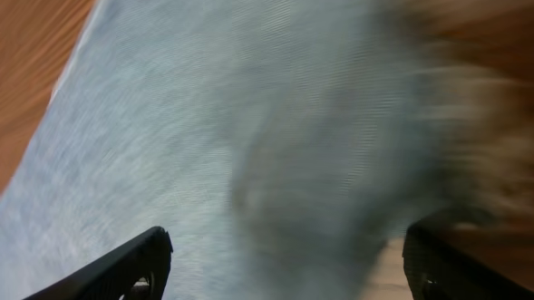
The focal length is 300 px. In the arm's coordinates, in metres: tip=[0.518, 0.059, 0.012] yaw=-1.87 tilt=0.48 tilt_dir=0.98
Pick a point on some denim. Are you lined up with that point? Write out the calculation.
Denim: at (234, 131)
Going straight down, the gripper lands at: (312, 212)
Offset right in the picture ≈ -0.036 m
Offset up in the picture ≈ 0.028 m
Picture right, in the arm's axes = (cos(yaw), sin(yaw)) = (cos(-1.87), sin(-1.87)) = (-0.295, -0.956)
Picture up, in the arm's axes = (-sin(yaw), cos(yaw)) = (0.956, -0.295)
Move = offset right × picture right + offset up × picture up = -0.036 × (-0.295, -0.956) + 0.028 × (0.956, -0.295) = (0.037, 0.026) m
New position = tip + move = (0.518, 0.059) + (0.037, 0.026) = (0.555, 0.085) m
Distance to move = √(0.037² + 0.026²) = 0.045 m
Lined up (within 0.02 m)? 0.045 ≥ 0.02, so no
